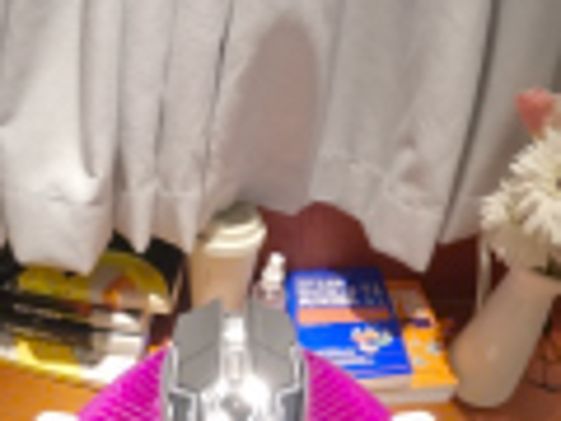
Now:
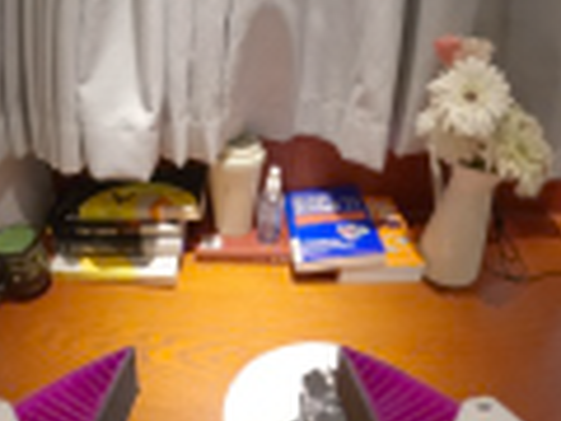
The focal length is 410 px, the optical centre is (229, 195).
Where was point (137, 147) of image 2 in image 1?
[73, 227]
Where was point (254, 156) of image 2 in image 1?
[250, 238]
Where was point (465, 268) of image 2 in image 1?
[503, 385]
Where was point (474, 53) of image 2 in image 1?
out of view
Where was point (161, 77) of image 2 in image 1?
[111, 123]
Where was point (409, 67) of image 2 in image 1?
[476, 127]
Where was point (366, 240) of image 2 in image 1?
[389, 353]
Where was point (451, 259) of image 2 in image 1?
[489, 376]
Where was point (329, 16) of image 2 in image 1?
[370, 45]
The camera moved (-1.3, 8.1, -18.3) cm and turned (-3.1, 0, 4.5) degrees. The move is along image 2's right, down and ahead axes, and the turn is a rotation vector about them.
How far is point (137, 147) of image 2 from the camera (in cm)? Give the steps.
Match in image 1: (73, 227)
Lens distortion: too large to triangulate
Depth by eye ≈ 51.7 cm
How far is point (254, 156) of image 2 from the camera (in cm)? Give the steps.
Match in image 1: (250, 238)
Lens distortion: small
Corrected for the turn = (250, 238) rotated by (3.1, 0, -4.5) degrees = (252, 214)
Shift in y = 214 - 156 = 58 px
Pixels from centre = 214 - 195 = 19 px
Depth = (focal length · move down - pixels from centre · move ahead) / shift = (410 · 8.1 - 19 · (-18.3)) / 58 = (3321 - (-347.7)) / 58 = 3668.7 / 58 = 63.3 cm
